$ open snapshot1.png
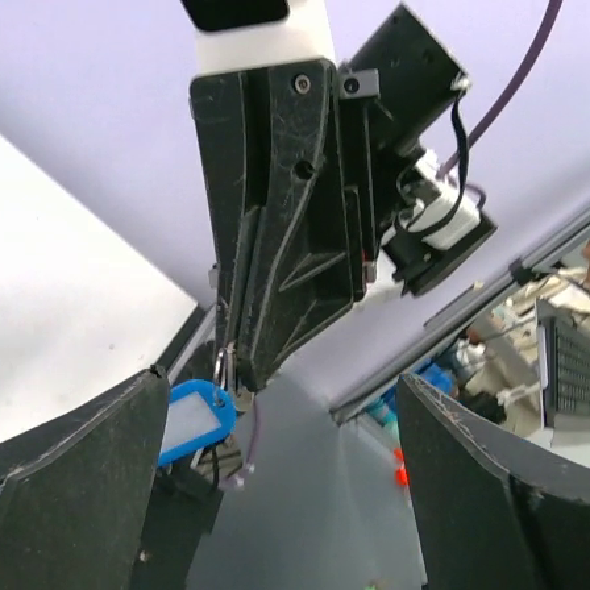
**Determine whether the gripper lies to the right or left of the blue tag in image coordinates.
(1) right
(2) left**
1

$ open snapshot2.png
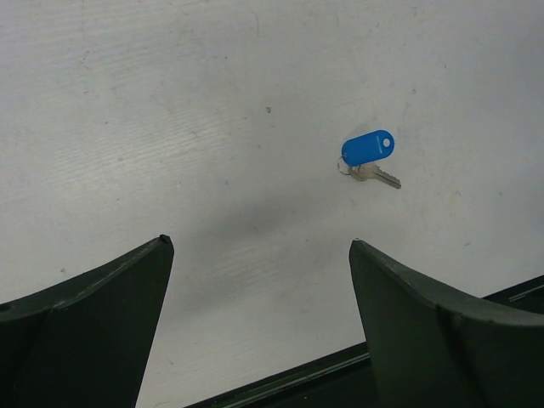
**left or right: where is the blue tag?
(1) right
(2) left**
1

